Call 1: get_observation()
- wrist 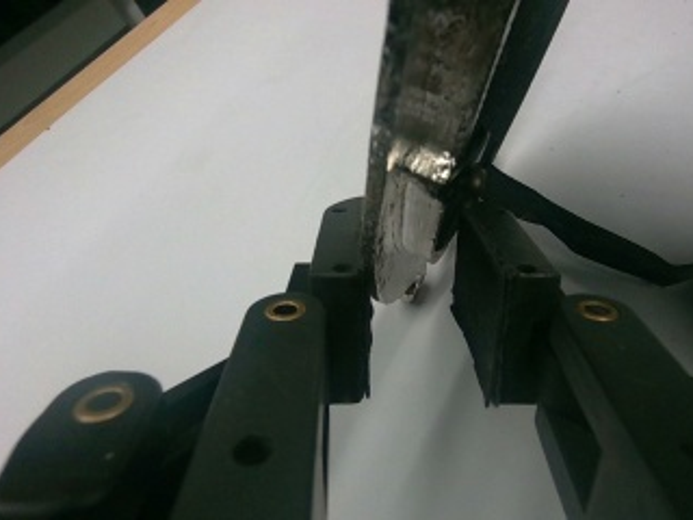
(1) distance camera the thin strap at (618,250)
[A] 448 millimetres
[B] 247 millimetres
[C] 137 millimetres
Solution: [C] 137 millimetres
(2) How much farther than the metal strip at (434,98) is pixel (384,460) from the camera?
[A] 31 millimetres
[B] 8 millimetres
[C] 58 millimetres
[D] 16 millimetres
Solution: [C] 58 millimetres
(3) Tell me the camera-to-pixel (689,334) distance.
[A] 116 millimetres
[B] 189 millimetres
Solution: [A] 116 millimetres
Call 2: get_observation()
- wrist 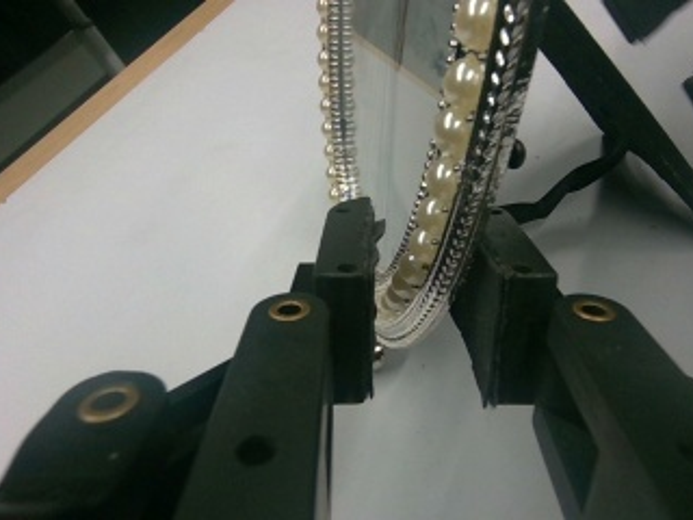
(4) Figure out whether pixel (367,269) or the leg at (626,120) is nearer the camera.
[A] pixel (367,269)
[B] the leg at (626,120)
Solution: [A] pixel (367,269)
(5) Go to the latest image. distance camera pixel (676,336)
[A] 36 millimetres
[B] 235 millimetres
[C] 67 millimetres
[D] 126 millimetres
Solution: [D] 126 millimetres
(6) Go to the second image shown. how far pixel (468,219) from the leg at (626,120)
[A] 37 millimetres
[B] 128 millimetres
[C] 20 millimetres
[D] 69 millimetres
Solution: [D] 69 millimetres
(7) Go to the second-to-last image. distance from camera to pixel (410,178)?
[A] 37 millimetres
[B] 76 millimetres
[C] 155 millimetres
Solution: [B] 76 millimetres
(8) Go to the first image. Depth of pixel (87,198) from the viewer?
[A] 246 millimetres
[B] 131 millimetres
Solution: [A] 246 millimetres
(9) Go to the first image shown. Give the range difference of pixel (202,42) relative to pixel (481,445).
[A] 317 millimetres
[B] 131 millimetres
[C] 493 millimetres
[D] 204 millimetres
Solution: [D] 204 millimetres
